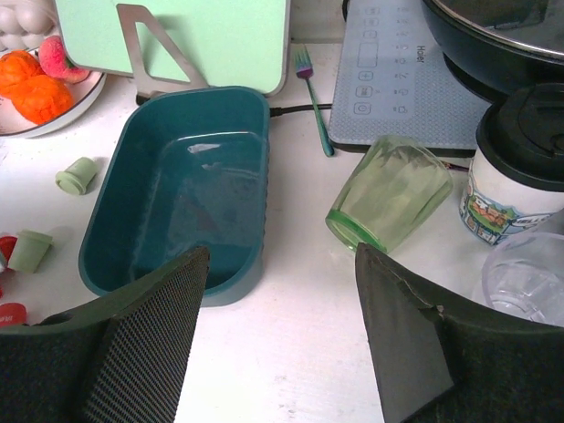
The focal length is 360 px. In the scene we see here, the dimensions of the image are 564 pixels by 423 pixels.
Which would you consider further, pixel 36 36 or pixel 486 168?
pixel 36 36

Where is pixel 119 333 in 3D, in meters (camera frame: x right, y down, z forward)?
(-0.032, 0.024, 0.070)

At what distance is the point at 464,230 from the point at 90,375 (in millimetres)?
345

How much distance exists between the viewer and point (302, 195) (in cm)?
38.5

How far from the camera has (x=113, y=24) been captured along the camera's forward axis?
17.31 inches

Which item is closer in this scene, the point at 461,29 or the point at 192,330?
the point at 192,330

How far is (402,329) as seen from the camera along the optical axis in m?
0.093

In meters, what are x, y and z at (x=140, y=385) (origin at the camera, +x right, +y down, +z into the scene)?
(-0.032, 0.039, 0.081)

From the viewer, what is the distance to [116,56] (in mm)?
462

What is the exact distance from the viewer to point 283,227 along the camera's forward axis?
368mm

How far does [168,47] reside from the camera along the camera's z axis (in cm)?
39.3

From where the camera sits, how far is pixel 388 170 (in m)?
0.297

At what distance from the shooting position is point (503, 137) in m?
0.242

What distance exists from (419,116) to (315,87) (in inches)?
6.47

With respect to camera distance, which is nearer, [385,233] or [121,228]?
[385,233]

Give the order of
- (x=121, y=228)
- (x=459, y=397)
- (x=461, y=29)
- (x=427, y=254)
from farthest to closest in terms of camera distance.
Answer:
(x=121, y=228) > (x=427, y=254) > (x=461, y=29) > (x=459, y=397)

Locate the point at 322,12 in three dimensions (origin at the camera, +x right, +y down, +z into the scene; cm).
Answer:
(6.0, -29.4, 52.5)

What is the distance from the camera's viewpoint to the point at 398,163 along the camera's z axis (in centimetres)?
29.6

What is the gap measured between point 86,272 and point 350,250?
0.770 feet

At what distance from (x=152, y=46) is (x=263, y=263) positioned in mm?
286

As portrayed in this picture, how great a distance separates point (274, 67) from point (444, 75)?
18.2cm

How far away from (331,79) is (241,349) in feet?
1.161

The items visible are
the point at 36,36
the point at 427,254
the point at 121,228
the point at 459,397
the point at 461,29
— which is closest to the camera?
the point at 459,397
